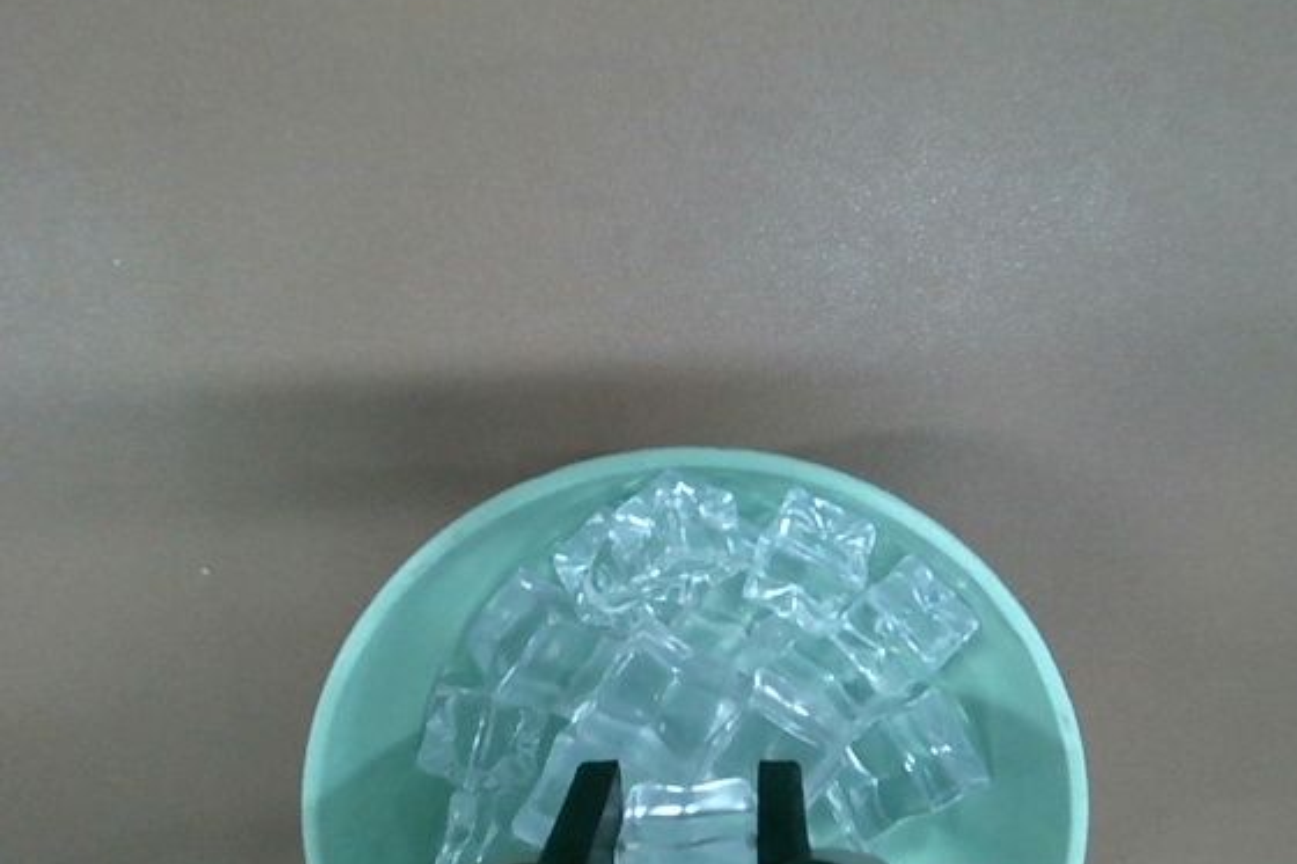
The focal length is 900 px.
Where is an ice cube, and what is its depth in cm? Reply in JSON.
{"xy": [811, 564], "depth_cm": 17.0}
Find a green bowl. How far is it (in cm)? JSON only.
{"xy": [374, 811], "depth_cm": 16.4}
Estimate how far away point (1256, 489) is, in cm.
19.8
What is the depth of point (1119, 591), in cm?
20.2
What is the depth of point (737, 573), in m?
0.173
